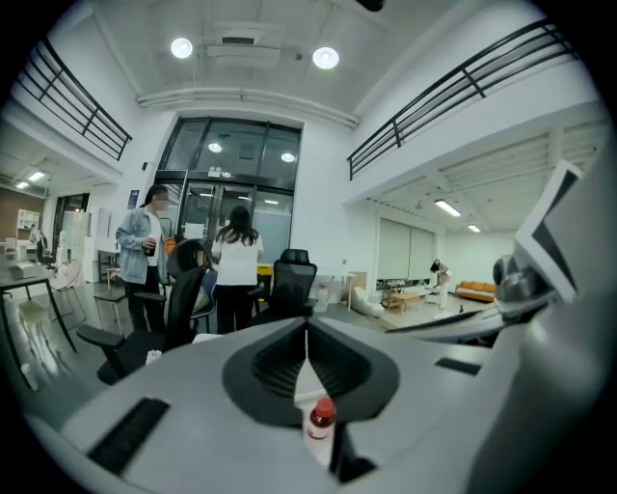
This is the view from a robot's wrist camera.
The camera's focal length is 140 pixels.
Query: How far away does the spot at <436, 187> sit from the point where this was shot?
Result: About 7.2 feet from the camera.
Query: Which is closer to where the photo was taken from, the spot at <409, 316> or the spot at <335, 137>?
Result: The closer one is the spot at <409, 316>.
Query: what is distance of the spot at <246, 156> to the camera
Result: That's 9.9 feet.
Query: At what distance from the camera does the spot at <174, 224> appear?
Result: Maybe 8.1 feet.
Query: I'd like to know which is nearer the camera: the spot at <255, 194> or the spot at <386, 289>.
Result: Pretty sure it's the spot at <255, 194>.
